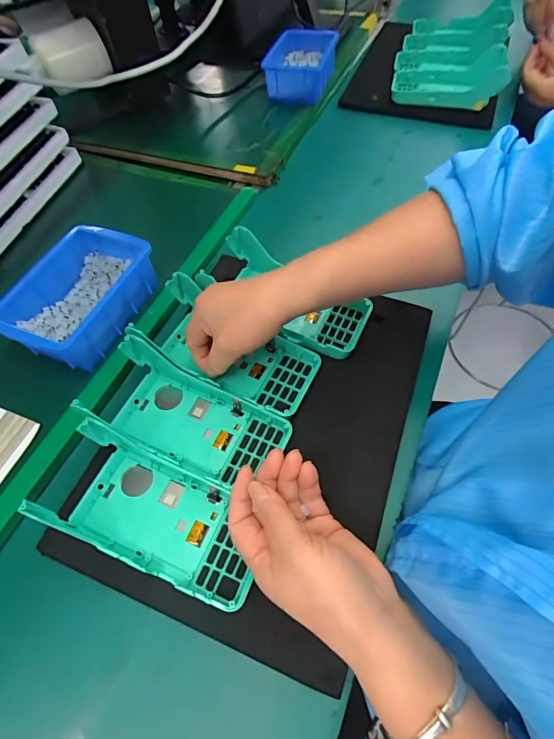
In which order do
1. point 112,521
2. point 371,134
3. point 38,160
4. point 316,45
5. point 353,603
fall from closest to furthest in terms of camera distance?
point 353,603, point 112,521, point 38,160, point 371,134, point 316,45

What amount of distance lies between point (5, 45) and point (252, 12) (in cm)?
34.5

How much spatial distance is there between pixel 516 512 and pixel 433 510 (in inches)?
2.21

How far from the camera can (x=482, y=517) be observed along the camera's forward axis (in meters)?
0.234

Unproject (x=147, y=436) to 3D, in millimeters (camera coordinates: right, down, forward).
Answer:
(-116, 60, 345)

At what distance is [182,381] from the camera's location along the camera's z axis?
1.230ft

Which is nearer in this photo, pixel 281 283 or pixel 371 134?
pixel 281 283

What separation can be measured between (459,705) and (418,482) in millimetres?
169

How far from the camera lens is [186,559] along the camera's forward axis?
0.963 ft

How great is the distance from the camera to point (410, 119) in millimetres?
618

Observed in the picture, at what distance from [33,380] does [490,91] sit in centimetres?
76.0

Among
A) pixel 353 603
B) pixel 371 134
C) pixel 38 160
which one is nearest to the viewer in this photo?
pixel 353 603

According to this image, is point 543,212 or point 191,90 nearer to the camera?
point 543,212

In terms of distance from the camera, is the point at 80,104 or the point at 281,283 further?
the point at 80,104

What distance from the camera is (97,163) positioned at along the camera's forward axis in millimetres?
571

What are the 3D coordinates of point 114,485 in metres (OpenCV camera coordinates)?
(-0.136, 0.098, 0.324)

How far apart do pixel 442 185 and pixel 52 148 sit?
539 millimetres

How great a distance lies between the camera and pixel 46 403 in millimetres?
367

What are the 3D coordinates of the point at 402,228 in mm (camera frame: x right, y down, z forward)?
(95, -107, 290)

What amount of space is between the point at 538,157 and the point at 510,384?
0.158m

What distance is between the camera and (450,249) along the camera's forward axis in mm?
284

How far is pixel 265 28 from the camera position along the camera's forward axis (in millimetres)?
638

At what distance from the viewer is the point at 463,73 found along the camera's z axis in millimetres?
639
